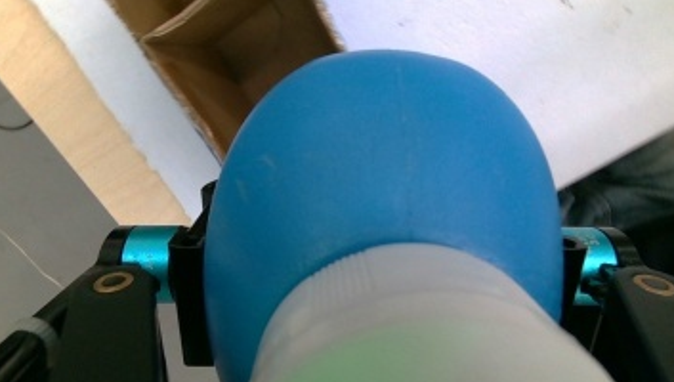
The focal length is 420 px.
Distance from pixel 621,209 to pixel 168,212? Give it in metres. 0.535 m
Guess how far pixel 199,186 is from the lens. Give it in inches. 16.6 in
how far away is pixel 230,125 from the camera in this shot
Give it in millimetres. 291 mm
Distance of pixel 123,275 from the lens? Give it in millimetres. 83 mm
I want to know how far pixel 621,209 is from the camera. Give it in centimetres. 52.1 cm
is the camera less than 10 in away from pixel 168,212 No
